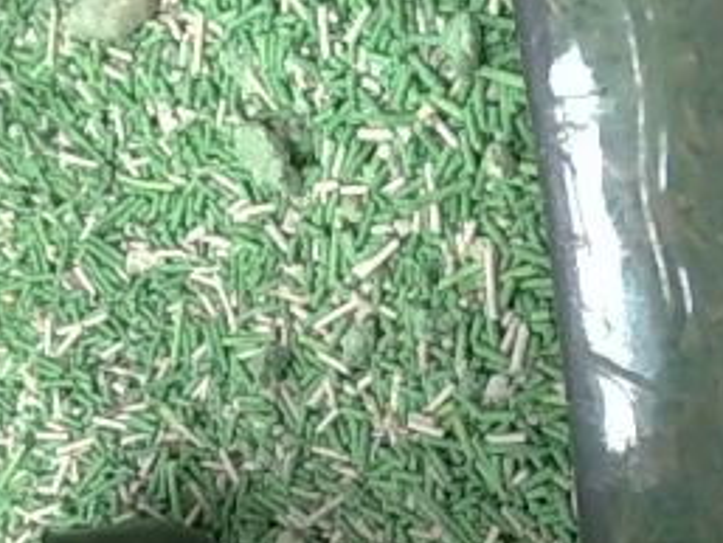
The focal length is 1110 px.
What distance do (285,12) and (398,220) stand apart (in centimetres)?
4.1

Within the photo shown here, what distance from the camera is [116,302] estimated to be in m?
0.218

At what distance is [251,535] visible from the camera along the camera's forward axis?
0.201 m

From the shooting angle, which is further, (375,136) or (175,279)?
(175,279)

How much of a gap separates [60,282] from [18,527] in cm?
5.5

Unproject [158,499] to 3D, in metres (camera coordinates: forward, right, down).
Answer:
(0.211, -0.039, 0.044)

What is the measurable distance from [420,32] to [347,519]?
0.265 feet

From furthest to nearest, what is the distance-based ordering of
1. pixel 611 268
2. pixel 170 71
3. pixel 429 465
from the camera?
pixel 170 71 > pixel 429 465 > pixel 611 268

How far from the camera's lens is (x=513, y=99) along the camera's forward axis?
6.75 inches

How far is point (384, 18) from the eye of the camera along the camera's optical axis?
0.184 metres

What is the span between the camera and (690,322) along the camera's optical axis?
0.156 metres

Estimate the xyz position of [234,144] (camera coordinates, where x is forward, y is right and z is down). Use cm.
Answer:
(20.5, -2.3, -2.3)

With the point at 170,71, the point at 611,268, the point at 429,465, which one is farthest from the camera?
the point at 170,71

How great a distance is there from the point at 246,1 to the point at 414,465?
8.5 centimetres

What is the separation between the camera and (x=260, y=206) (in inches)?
7.94

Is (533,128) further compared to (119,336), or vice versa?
(119,336)

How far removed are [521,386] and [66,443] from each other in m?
0.100

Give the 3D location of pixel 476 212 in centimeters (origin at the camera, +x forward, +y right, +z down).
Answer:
(17.8, 1.7, -0.9)

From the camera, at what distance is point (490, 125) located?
17.4cm

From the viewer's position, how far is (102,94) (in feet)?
0.716

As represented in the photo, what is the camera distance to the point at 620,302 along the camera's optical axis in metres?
0.162

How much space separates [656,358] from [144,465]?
4.01 inches

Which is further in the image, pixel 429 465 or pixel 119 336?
pixel 119 336
